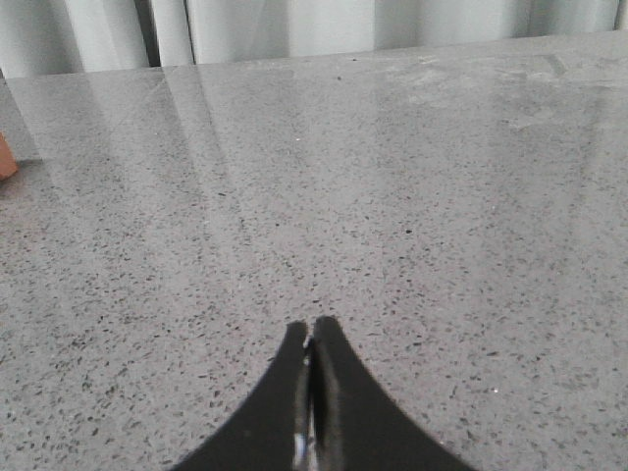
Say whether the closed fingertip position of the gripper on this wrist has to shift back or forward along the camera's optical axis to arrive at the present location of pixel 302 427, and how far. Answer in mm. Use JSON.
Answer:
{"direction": "back", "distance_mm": 45}

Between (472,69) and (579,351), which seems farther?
(472,69)

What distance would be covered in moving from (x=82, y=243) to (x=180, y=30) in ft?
1.350

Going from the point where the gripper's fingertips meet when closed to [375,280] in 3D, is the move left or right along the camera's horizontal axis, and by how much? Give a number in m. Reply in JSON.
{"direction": "right", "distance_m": 0.028}

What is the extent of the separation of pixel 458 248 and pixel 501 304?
43 mm

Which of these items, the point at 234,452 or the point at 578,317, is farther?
the point at 578,317

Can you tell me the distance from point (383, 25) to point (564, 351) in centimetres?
51.6

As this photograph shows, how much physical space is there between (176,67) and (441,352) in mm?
546

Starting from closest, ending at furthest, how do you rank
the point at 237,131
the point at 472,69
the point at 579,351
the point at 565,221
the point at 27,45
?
the point at 579,351 < the point at 565,221 < the point at 237,131 < the point at 472,69 < the point at 27,45

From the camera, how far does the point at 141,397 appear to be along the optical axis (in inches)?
7.20

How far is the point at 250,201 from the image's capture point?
12.03 inches

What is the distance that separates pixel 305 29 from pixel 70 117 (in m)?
0.302

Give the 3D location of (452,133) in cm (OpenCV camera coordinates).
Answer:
(10.8, -6.9, 37.0)

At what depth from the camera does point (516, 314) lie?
0.667ft

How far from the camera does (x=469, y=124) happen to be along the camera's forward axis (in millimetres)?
383

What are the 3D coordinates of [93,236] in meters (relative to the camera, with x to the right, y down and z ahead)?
(-0.127, 0.007, 0.284)

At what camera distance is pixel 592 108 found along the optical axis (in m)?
0.389

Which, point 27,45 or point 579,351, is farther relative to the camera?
point 27,45

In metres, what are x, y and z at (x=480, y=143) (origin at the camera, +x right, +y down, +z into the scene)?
(0.122, -0.058, 0.350)

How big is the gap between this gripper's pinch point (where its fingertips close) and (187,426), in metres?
0.081

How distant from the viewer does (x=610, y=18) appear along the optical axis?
605mm

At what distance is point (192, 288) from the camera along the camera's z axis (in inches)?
9.27

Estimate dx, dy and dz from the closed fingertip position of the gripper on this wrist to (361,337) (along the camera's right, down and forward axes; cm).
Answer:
(1.8, 1.5, 8.3)

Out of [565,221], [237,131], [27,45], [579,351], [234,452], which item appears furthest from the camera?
[27,45]

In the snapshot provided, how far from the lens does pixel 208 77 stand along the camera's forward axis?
0.566 meters

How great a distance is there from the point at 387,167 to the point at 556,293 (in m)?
0.148

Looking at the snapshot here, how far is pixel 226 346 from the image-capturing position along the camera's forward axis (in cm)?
20.1
